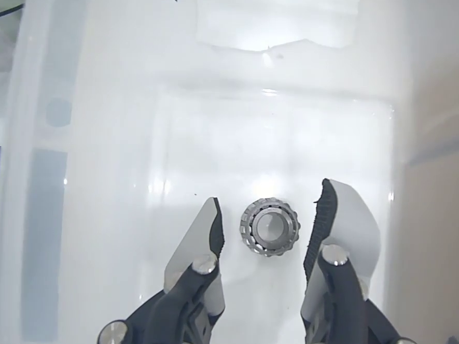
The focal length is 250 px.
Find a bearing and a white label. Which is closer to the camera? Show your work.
Bearing: pixel (269, 229), depth ≈ 15.6 cm
White label: pixel (279, 4), depth ≈ 10.3 cm
Compare the depths: 10.3 < 15.6
Closer: white label
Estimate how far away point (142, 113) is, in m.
0.161
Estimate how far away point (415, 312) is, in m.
0.148
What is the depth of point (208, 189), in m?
0.163
